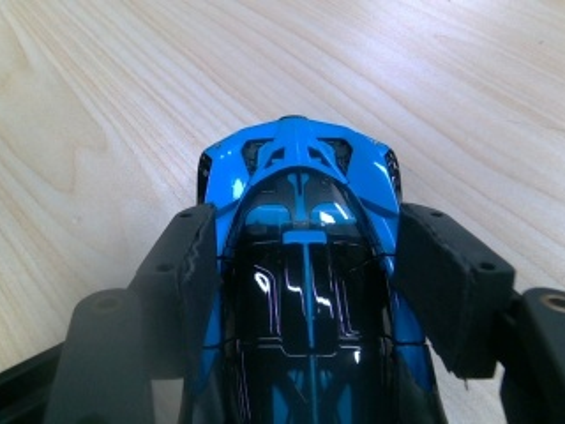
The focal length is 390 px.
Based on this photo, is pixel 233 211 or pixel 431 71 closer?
pixel 233 211

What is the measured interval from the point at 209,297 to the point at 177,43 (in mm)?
161

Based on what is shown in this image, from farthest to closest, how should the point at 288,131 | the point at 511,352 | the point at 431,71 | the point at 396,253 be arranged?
the point at 431,71, the point at 288,131, the point at 396,253, the point at 511,352

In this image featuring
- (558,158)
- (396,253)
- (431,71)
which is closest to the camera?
(396,253)

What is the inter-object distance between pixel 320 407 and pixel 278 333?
0.052 ft

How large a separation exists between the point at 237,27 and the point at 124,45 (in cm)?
6.0

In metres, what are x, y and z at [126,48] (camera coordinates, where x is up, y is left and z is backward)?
(0.085, 0.081, -0.196)

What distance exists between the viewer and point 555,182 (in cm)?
14.9

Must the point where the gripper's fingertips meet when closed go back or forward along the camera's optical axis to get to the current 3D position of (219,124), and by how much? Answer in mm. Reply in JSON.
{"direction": "forward", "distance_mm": 55}

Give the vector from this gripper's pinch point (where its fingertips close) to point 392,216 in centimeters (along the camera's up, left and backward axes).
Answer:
(0.5, -2.2, 1.3)

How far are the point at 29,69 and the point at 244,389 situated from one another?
0.20m

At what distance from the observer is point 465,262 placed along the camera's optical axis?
69 mm

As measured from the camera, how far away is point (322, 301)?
0.08 meters

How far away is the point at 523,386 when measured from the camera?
0.202 ft

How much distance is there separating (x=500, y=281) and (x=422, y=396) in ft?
0.09

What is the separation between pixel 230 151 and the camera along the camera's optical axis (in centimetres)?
11.8

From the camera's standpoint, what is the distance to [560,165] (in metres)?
0.15

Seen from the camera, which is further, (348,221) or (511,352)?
(348,221)

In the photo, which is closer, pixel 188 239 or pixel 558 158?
pixel 188 239

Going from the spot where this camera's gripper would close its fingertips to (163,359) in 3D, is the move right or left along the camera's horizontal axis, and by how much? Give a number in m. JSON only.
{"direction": "left", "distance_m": 0.027}

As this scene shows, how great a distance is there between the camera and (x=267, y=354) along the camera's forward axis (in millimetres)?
77

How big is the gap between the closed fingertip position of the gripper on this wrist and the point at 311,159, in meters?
0.02

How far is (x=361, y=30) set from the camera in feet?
0.65

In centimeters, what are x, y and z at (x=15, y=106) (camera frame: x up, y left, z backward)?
(5.0, 12.7, -17.7)

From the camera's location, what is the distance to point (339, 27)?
0.658 feet

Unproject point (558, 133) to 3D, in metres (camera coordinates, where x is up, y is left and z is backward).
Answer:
(0.033, -0.115, -0.161)

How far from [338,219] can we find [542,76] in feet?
0.48
